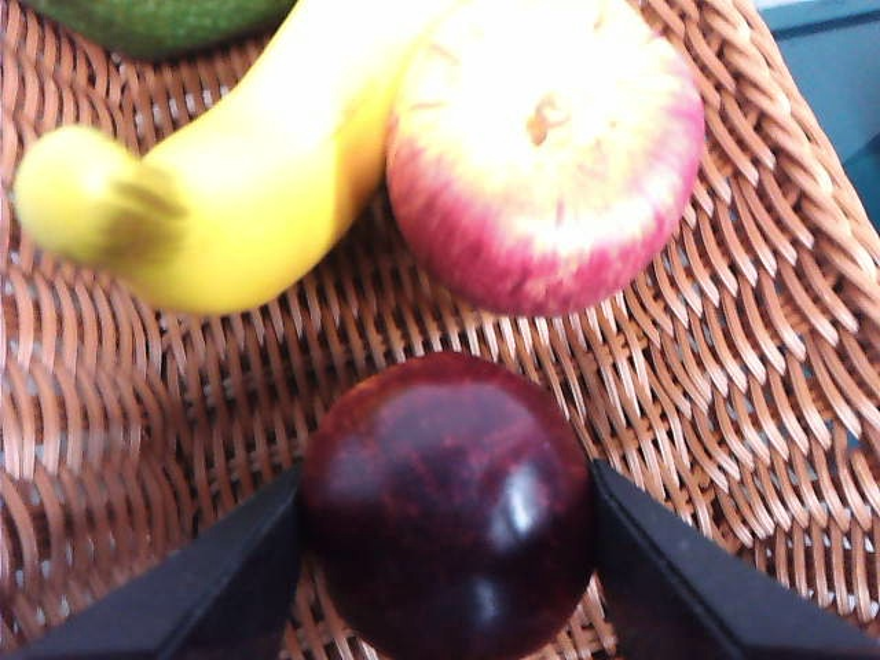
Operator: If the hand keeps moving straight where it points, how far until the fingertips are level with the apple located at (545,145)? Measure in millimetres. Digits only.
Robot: 23
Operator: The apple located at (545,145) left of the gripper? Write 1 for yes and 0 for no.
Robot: 0
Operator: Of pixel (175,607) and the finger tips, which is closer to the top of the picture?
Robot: the finger tips
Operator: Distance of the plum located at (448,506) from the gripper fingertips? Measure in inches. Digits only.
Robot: 0.9
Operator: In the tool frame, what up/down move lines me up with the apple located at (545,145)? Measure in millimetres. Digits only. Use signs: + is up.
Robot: 62
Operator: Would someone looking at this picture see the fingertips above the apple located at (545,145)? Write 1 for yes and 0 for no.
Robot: 0
